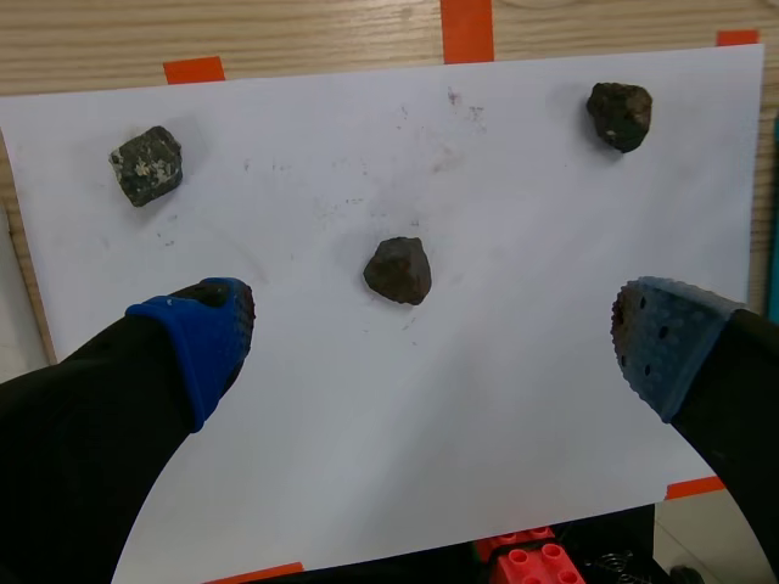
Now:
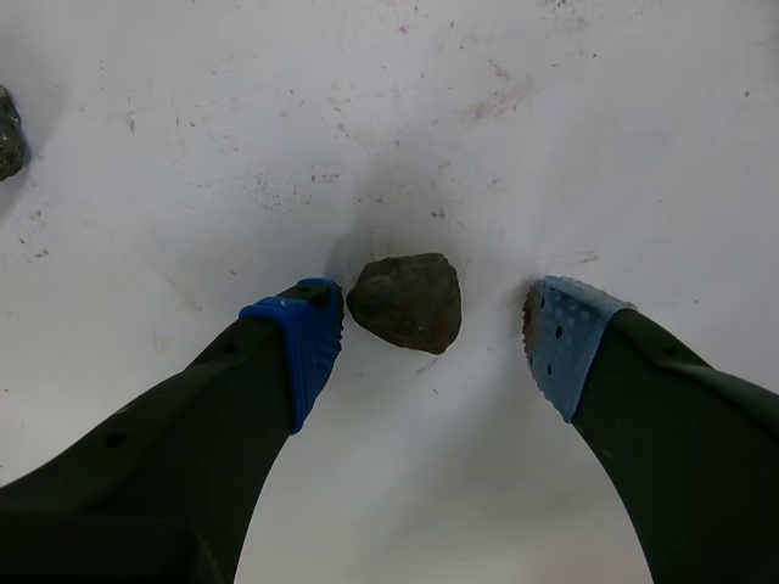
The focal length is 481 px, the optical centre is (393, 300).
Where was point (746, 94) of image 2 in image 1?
[564, 166]
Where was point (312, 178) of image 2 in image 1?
[346, 201]
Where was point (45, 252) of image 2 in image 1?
[172, 242]
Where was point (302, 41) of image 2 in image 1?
[347, 130]
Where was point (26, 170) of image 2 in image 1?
[175, 191]
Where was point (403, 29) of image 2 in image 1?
[399, 127]
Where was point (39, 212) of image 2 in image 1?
[176, 216]
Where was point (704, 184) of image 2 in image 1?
[552, 210]
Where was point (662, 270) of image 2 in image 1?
[539, 259]
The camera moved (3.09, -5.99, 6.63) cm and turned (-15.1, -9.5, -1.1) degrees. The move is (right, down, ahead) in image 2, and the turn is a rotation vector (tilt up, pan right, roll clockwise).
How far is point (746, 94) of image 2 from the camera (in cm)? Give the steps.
Same point in image 1: (564, 166)
Lens distortion: small
Without the rotation = (564, 166) rotated by (15.1, 9.5, 1.1) degrees = (695, 0)
Disparity in y = 0 - 94 = -94 px
Pixels from centre = 0 - 300 = -300 px
Depth = (focal length * move down - pixels from centre * move ahead) / disparity = (481 * (-5.99) - (-300) * 6.63) / (-94) = (-2881.19 - (-1989)) / (-94) = -892.19 / (-94) = 9.5 cm
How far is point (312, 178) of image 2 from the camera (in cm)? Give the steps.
Same point in image 1: (346, 201)
Lens distortion: small
Without the rotation = (346, 201) rotated by (15.1, 9.5, 1.1) degrees = (429, 58)
Disparity in y = 58 - 178 = -120 px
Pixels from centre = 58 - 300 = -242 px
Depth = (focal length * move down - pixels from centre * move ahead) / disparity = (481 * (-5.99) - (-242) * 6.63) / (-120) = (-2881.19 - (-1604.46)) / (-120) = -1276.73 / (-120) = 10.6 cm
